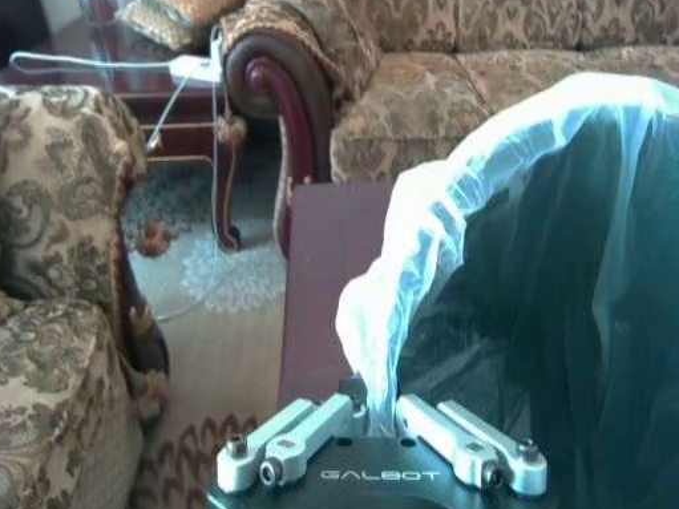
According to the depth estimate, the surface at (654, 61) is 5.3 feet from the camera.
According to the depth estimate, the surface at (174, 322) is 4.9 feet from the camera.
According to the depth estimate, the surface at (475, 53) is 5.8 feet from the camera.
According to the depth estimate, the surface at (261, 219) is 6.0 feet from the camera.
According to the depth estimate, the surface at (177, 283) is 5.3 feet from the camera.
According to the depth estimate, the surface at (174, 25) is 5.2 feet from the camera.
